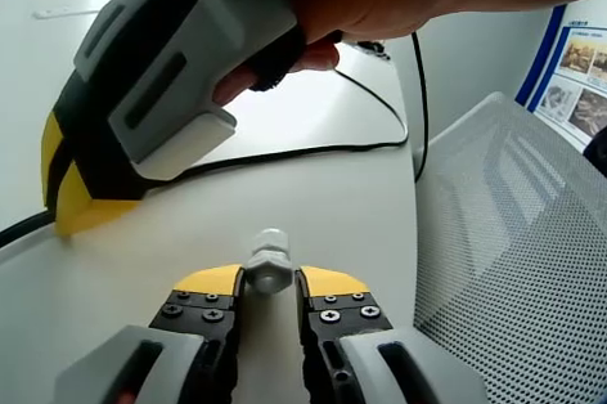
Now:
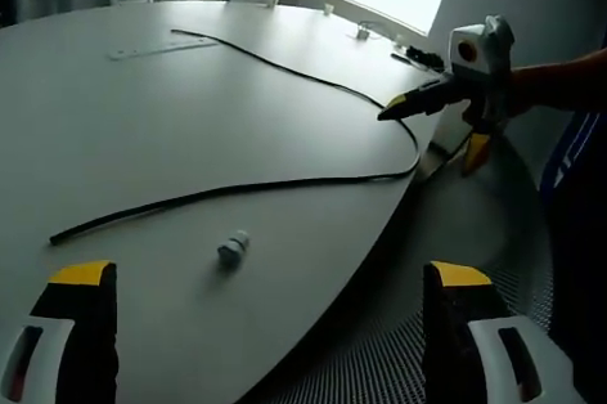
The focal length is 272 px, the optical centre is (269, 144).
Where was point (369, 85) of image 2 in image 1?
hidden
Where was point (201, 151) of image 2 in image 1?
hidden
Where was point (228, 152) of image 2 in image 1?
hidden
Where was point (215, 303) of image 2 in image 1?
[269, 374]
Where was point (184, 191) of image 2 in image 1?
hidden
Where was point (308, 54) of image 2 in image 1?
hidden
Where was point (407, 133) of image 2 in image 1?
[383, 105]
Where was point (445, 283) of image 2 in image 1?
on the gripper
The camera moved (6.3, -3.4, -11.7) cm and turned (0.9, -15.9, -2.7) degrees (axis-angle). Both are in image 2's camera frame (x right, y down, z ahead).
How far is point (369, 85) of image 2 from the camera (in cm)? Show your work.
In image 1: hidden, so can't triangulate
Estimated depth ≈ 73.3 cm
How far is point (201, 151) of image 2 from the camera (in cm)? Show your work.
In image 1: hidden, so can't triangulate
Estimated depth ≈ 34.3 cm
